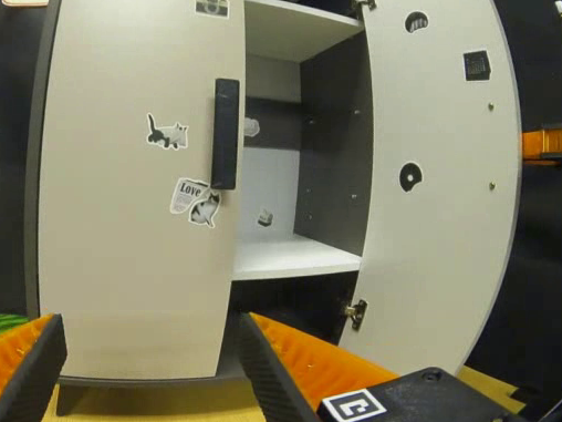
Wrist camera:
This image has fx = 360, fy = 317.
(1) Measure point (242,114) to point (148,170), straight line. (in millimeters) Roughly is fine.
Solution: 134 millimetres
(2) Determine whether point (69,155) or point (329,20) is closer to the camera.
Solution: point (69,155)
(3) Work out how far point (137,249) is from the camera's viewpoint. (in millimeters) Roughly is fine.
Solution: 398 millimetres
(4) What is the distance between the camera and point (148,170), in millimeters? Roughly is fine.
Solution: 382 millimetres
